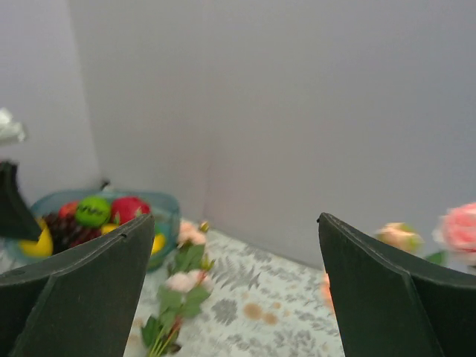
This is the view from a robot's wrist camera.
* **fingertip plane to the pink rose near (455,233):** 0.068 metres
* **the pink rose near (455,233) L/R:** right
